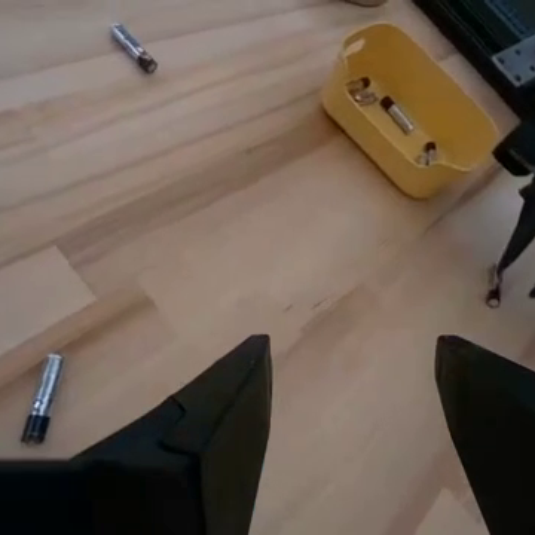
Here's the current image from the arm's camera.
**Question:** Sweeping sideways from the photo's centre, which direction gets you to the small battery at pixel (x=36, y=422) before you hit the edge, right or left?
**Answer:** Left.

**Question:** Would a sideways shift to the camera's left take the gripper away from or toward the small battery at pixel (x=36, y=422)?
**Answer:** Toward.

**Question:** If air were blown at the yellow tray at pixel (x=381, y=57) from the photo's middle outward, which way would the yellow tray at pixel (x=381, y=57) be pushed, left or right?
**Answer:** Right.

